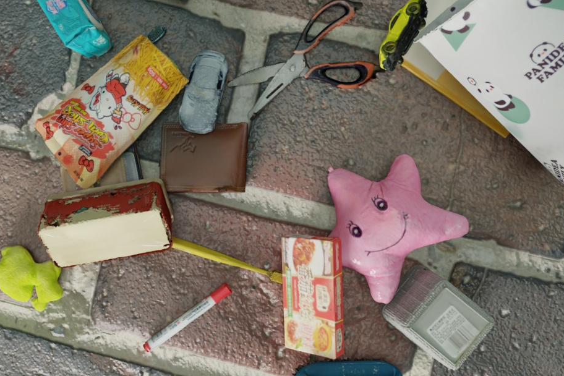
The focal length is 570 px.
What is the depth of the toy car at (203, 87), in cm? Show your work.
Opposite edges: (214, 51), (193, 133)
Real size across the view: about 11.8 cm
Size in the image = sqrt((214 - 193)^2 + (133 - 51)^2) = 85 px
Depth = focal length * real size / size in the image = 570 * 11.8 / 85 = 79.1 cm
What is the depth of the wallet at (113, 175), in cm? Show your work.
Opposite edges: (61, 178), (140, 161)
Real size across the view: about 11.5 cm
Size in the image = sqrt((140 - 61)^2 + (178 - 161)^2) = 81 px
Depth = focal length * real size / size in the image = 570 * 11.5 / 81 = 80.9 cm
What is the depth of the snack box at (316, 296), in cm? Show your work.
Opposite edges: (311, 236), (313, 354)
Real size across the view: about 15.5 cm
Size in the image = sqrt((313 - 311)^2 + (354 - 236)^2) = 118 px
Depth = focal length * real size / size in the image = 570 * 15.5 / 118 = 74.9 cm
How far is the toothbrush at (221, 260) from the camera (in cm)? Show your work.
Opposite edges: (172, 242), (282, 278)
Real size across the view: about 16.1 cm
Size in the image = sqrt((282 - 172)^2 + (278 - 242)^2) = 116 px
Depth = focal length * real size / size in the image = 570 * 16.1 / 116 = 79.1 cm
